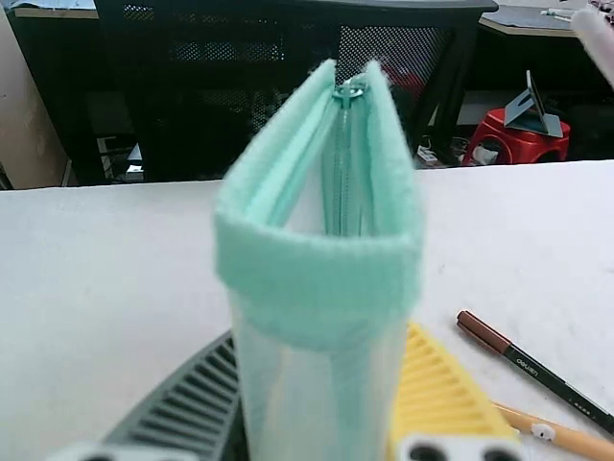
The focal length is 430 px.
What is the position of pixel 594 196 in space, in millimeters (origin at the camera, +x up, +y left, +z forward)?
(44, -345, 522)

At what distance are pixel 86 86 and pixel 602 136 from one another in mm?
1965

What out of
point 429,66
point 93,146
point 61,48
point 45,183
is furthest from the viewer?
point 93,146

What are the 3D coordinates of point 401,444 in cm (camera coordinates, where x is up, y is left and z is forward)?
(-3.8, -1.7, 7.7)

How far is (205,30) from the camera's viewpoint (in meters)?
0.486

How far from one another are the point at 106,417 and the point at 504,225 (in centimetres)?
39.7

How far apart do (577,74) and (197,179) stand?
7.153 feet

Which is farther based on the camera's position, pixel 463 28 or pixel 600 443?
pixel 463 28

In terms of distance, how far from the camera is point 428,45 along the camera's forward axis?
1.819ft

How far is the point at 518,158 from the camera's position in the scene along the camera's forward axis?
1.745 meters

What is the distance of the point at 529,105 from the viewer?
1.732m

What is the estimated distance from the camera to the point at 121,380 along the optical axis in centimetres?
27.3

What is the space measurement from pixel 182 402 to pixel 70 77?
63.44 inches

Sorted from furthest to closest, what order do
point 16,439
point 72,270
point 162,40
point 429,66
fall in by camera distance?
point 429,66, point 162,40, point 72,270, point 16,439

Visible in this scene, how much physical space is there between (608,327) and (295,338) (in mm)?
376

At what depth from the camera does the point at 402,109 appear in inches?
25.55

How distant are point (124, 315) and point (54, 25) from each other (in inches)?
51.25

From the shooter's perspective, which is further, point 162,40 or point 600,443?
point 162,40

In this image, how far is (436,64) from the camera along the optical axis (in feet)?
1.937

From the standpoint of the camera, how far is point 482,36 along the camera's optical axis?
6.660ft

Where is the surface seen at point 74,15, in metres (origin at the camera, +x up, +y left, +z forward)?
(0.629, 0.677, 1.259)

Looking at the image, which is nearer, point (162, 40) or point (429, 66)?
point (162, 40)

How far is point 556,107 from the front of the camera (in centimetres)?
189.8
